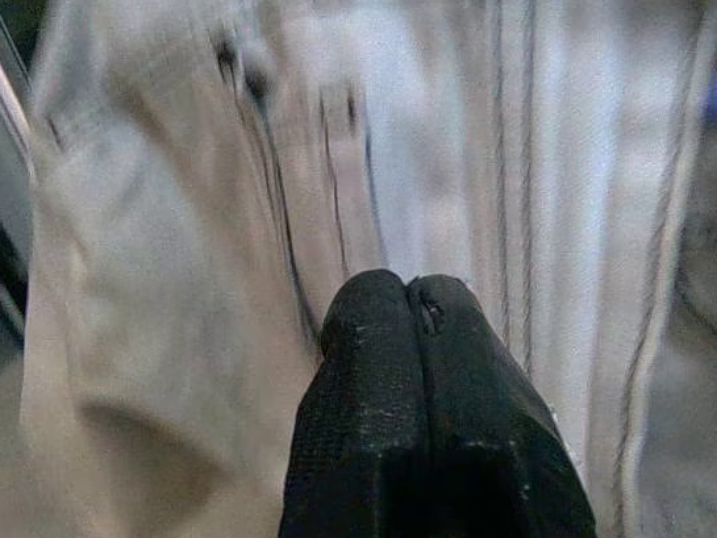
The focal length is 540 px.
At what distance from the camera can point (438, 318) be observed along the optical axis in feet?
0.25

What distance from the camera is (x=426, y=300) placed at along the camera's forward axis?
0.08m

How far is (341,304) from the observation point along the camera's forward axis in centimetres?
8.0

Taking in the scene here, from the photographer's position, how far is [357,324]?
7.3 cm

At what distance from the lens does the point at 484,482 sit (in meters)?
0.06

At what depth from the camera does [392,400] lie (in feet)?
0.20

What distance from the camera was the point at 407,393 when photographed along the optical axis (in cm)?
6.2

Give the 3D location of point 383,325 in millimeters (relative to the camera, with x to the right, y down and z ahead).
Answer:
(3, 8, 73)

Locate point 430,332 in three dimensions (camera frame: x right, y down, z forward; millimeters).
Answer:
(10, 9, 73)

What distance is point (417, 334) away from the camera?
73 mm

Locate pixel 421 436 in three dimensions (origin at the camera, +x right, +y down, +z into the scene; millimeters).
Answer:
(7, 18, 58)

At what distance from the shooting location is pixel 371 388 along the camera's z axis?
2.46 inches
